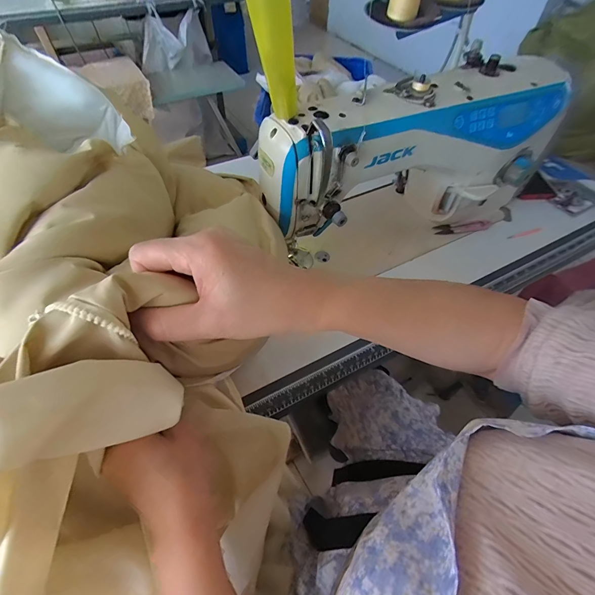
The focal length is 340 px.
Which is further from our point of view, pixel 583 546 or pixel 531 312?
pixel 531 312

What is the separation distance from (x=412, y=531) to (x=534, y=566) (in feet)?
0.234

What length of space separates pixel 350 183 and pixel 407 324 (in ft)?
0.751

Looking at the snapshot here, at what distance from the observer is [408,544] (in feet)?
0.721

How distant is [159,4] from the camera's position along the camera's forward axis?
4.756 ft

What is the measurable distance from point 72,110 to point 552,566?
1.798ft

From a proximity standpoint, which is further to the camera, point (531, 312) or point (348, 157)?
point (348, 157)

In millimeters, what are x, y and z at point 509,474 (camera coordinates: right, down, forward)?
(138, 116, 221)

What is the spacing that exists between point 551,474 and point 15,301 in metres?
0.355

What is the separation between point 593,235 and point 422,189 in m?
0.313

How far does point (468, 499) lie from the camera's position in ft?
0.728

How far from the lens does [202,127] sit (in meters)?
1.912

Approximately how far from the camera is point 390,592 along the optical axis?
0.195 m

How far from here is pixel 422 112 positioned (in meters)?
0.406

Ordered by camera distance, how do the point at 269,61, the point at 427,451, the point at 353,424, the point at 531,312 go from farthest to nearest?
1. the point at 353,424
2. the point at 427,451
3. the point at 269,61
4. the point at 531,312

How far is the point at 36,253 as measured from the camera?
0.237 m

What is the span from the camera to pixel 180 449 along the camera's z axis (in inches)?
10.43

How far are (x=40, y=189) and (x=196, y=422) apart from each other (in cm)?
23.4

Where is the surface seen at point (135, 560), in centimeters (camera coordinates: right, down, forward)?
(-12.7, 20.6, 26.5)

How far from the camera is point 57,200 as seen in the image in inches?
10.79

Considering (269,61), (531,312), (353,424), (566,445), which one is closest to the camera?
(566,445)

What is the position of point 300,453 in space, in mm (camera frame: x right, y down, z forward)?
(10, 470, 1020)

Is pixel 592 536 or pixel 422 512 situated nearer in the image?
pixel 592 536
